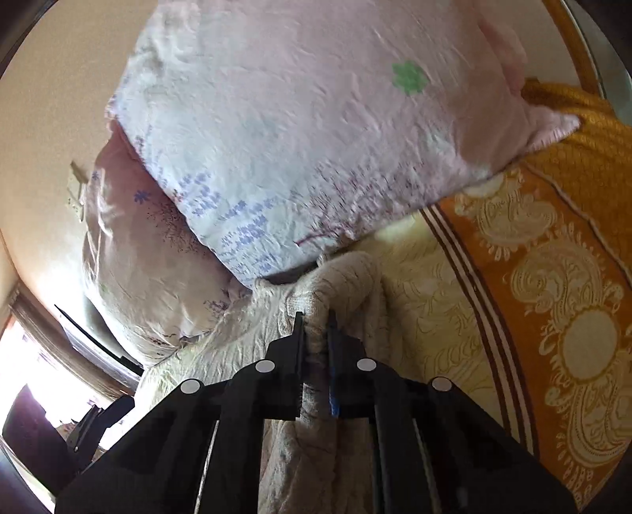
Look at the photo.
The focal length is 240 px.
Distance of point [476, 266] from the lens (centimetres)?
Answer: That's 13.7 centimetres.
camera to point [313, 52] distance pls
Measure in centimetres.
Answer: Its depth is about 11.2 centimetres.
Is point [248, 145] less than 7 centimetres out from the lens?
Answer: No.
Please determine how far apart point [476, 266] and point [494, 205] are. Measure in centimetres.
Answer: It's about 5.2 centimetres.
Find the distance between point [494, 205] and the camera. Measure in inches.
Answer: 5.6 inches, roughly.
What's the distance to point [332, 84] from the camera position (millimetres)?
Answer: Maybe 124 millimetres.
